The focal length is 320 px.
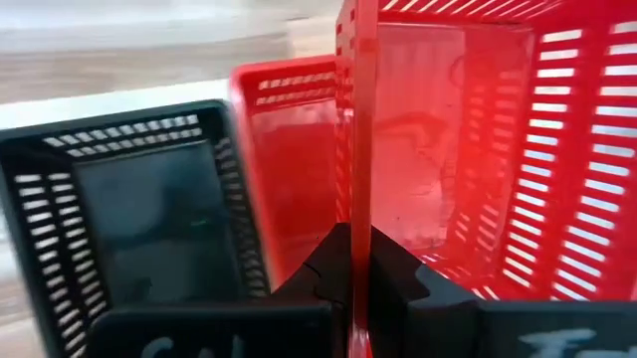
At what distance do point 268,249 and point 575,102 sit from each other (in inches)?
6.68

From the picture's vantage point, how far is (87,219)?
20.3 cm

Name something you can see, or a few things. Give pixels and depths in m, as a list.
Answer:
- black basket [159,228]: 0.216 m

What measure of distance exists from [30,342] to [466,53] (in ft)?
1.014

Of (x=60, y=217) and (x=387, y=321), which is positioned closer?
(x=387, y=321)

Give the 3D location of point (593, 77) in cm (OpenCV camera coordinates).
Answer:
(12.5, -4.8, 14.6)

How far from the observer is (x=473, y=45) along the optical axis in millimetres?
162

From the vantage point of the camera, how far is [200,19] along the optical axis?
226 mm

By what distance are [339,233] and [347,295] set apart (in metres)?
0.033

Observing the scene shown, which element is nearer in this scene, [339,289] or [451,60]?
[339,289]

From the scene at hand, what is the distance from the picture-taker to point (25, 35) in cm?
19.7

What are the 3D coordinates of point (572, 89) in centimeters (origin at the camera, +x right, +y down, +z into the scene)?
(12.2, -4.5, 15.4)

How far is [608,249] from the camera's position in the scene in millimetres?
148

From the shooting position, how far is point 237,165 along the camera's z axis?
181 mm

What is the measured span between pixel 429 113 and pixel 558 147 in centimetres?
6.8

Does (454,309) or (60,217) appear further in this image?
(60,217)

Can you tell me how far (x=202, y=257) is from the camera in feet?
0.735

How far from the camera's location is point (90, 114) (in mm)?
207
